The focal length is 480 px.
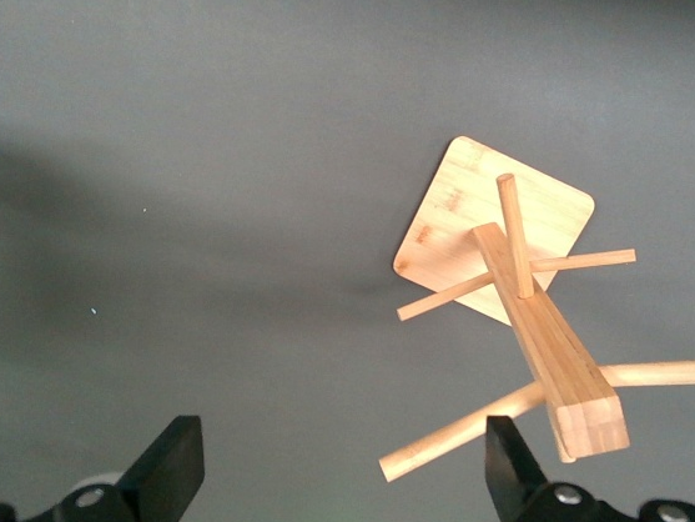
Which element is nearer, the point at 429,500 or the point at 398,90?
the point at 398,90

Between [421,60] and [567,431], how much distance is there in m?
0.394

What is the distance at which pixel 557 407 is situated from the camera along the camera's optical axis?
0.617 ft

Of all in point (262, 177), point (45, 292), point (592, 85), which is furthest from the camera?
point (45, 292)

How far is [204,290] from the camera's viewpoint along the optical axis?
22.78 inches

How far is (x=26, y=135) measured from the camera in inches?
22.01

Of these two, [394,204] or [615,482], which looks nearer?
[394,204]

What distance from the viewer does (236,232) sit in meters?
0.554

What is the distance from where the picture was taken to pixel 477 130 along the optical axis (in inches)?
19.16

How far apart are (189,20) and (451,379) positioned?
484 millimetres

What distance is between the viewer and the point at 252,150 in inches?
20.72

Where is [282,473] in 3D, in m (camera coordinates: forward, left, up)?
(0.633, 0.085, -0.279)

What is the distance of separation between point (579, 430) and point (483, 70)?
38.4 centimetres

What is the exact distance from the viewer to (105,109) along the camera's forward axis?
0.538 meters

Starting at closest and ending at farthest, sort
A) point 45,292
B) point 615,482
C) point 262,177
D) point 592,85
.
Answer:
1. point 592,85
2. point 262,177
3. point 615,482
4. point 45,292

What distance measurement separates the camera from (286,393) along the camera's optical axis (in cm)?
60.0

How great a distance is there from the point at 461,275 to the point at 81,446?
1.837 ft

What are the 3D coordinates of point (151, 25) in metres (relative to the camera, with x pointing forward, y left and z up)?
(0.507, 0.204, 0.245)

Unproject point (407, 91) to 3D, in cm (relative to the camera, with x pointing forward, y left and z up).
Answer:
(48.7, -6.1, 17.1)

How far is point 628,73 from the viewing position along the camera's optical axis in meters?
0.453

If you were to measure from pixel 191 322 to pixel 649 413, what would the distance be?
0.551 metres

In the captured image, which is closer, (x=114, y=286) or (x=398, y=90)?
(x=398, y=90)

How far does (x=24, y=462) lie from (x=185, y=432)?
0.722 m
